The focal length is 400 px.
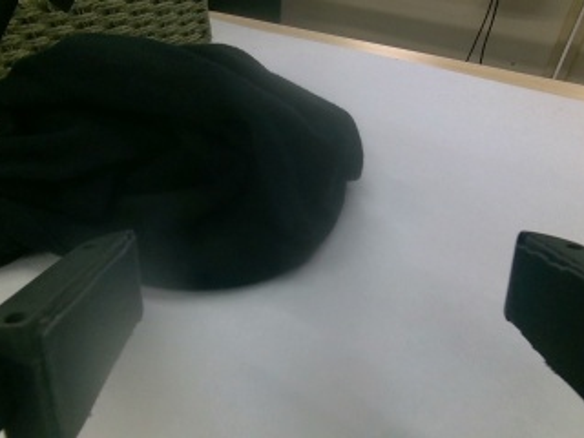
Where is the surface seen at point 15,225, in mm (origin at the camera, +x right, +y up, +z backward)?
(-124, -3, -175)

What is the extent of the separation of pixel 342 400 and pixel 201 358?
0.055m

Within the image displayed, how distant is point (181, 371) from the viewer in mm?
148

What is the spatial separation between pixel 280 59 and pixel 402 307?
1.030ft

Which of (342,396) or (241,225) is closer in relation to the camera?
(342,396)

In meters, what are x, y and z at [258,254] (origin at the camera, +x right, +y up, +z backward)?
(-0.015, -0.016, -0.181)

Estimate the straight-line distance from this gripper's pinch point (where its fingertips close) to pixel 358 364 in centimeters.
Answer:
6.4

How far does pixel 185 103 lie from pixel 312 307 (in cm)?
10.3

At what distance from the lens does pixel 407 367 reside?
14.9 centimetres

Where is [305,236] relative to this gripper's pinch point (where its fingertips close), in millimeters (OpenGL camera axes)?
(-1, -2, -76)

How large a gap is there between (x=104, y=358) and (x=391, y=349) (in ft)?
0.365

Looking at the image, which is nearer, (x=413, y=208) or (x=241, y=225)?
(x=241, y=225)

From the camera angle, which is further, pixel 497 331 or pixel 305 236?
pixel 305 236

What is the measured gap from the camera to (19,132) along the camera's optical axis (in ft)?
0.618

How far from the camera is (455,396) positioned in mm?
141

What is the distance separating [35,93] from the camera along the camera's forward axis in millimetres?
182

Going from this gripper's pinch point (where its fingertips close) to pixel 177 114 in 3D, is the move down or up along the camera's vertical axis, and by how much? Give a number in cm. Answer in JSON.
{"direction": "up", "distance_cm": 5.2}

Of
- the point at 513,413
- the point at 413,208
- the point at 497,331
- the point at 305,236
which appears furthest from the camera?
the point at 413,208

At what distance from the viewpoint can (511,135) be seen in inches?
11.11

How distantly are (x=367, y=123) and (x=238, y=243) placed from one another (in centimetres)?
16.5

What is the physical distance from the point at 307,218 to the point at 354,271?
0.109 ft

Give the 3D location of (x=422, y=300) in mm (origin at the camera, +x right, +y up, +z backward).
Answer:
(57, -35, -173)

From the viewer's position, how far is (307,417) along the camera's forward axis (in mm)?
136

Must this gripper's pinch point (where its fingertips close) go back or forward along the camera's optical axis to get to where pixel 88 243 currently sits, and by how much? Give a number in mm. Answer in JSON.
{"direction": "back", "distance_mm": 25}

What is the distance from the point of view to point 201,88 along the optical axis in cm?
16.9

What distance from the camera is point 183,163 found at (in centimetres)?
17.8

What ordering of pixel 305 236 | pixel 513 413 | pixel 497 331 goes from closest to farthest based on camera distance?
pixel 513 413 → pixel 497 331 → pixel 305 236
